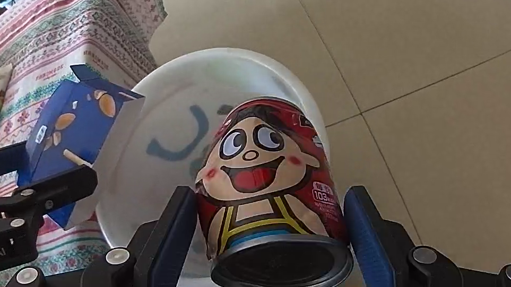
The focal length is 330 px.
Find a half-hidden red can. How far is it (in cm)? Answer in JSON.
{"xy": [270, 218], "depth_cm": 9.5}
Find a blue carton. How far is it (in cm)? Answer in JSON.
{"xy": [85, 122], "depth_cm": 18.3}
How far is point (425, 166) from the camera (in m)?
0.481
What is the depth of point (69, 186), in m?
0.148
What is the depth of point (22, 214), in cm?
11.1
